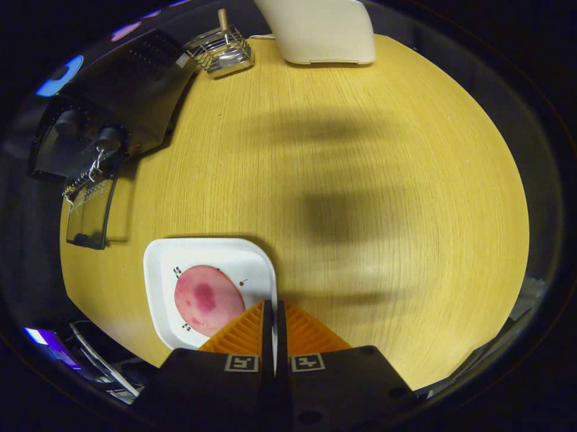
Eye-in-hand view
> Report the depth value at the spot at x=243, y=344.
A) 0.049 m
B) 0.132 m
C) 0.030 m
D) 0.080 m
D
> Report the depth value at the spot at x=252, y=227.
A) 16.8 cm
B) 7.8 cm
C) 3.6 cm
A
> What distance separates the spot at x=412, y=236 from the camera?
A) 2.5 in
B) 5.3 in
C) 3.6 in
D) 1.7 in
B
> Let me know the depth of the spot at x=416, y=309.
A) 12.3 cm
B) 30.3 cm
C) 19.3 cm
A
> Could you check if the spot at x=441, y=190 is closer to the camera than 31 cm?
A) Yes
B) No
A
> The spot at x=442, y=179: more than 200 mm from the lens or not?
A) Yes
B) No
B
